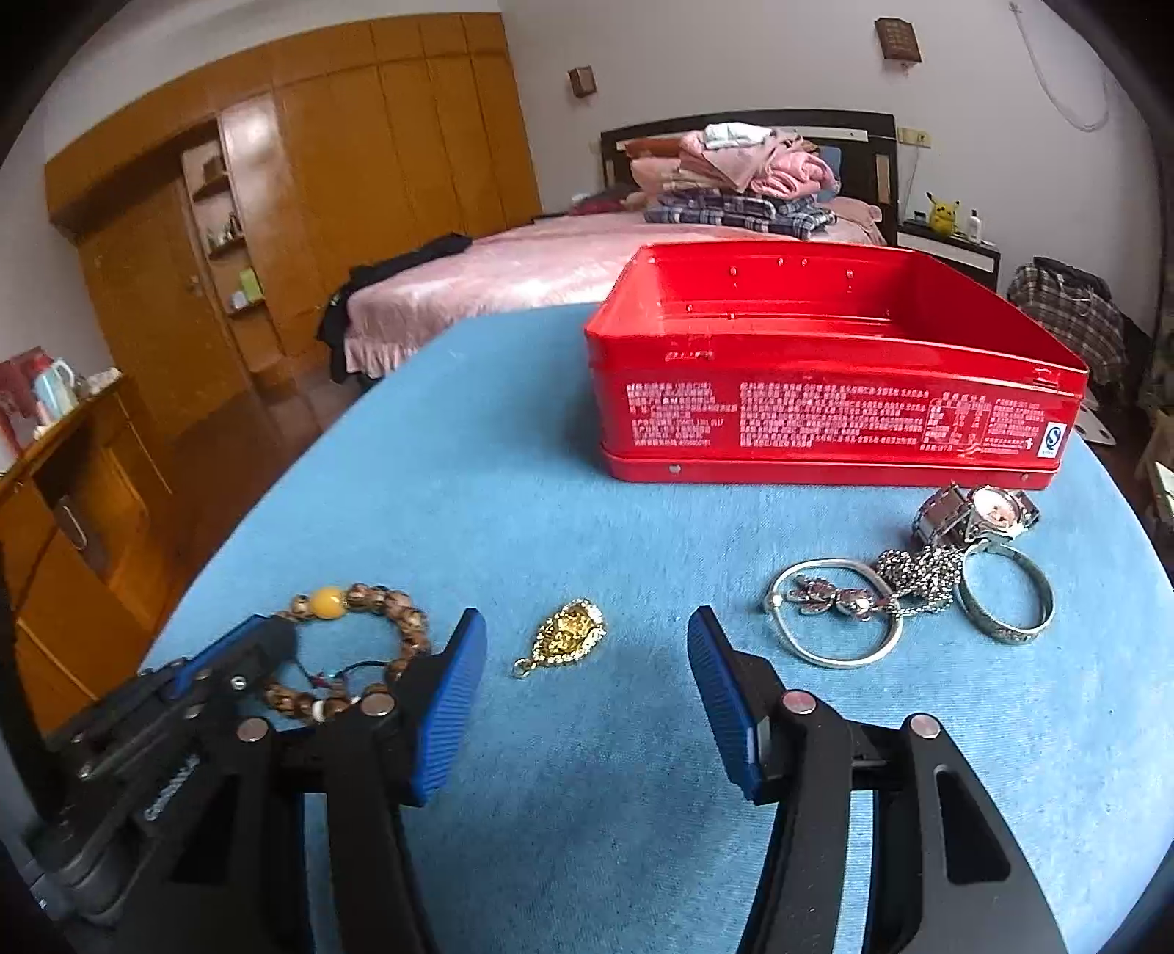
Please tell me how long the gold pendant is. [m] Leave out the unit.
0.035
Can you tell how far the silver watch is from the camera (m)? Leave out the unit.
0.122
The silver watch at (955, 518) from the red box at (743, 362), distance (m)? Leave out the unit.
0.099
